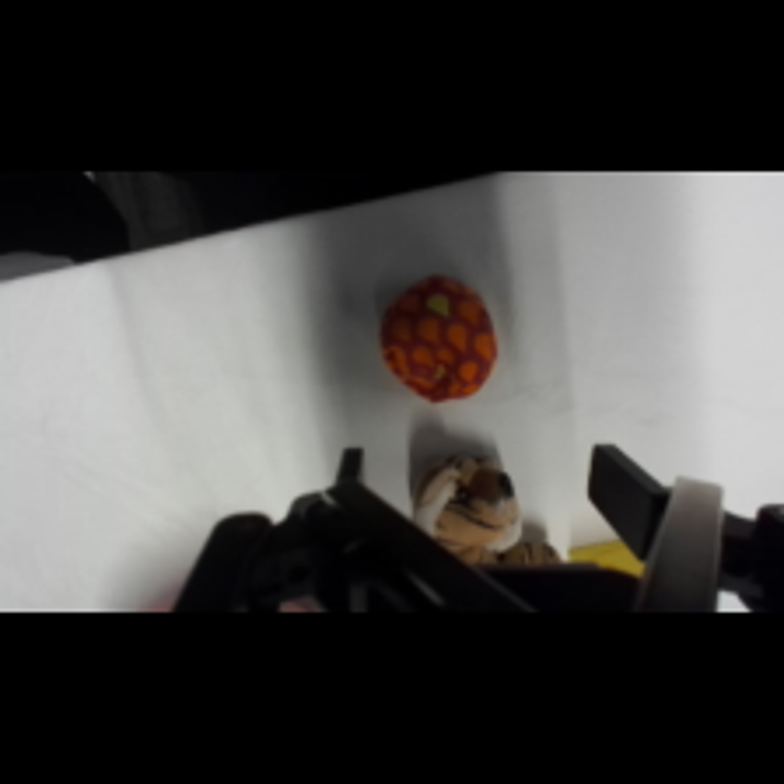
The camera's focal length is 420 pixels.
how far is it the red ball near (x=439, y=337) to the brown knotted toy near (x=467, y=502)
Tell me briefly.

My estimate is 9.0 cm.

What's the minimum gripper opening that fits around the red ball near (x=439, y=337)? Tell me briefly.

The red ball near (x=439, y=337): about 6.0 cm.

